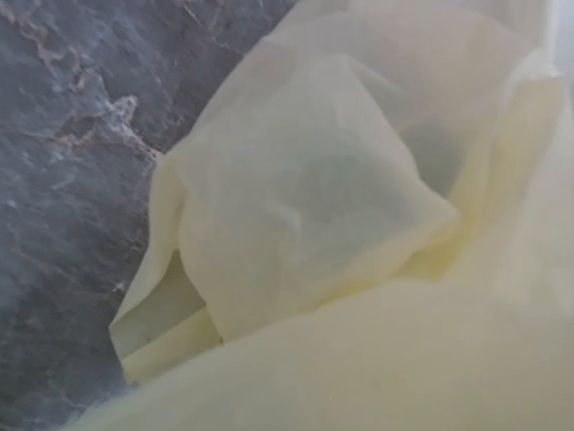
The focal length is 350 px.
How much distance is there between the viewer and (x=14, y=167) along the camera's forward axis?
0.254 ft

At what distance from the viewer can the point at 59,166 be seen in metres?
0.081

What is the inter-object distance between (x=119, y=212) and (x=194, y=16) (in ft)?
0.166

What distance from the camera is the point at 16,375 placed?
0.274ft

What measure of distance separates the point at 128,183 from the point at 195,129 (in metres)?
0.021

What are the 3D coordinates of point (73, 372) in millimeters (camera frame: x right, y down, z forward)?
(-52, 36, 90)

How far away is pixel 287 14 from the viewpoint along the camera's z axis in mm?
102

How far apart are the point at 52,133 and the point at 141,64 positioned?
25 mm

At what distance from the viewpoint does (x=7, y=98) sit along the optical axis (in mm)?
75

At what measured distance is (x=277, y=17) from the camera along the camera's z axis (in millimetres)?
101

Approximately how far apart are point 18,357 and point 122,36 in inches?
2.89

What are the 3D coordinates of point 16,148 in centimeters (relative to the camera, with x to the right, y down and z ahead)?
(-5.8, -1.4, 7.7)

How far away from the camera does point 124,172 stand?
88mm

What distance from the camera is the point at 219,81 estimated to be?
96 millimetres

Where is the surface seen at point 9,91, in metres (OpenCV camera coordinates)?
(-0.058, -0.024, 0.075)

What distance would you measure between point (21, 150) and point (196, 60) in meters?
0.044

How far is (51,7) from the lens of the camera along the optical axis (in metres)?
0.076
